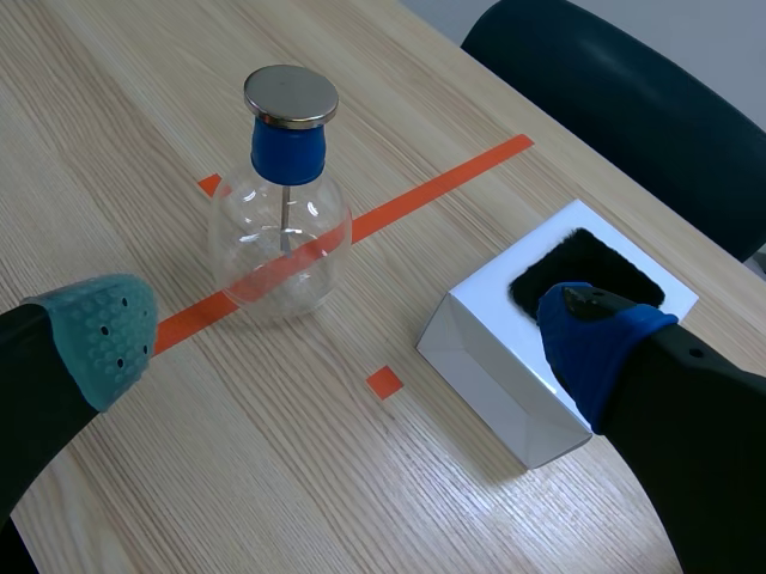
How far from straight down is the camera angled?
35°

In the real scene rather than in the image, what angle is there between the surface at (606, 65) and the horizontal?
59°

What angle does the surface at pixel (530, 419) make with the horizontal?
90°

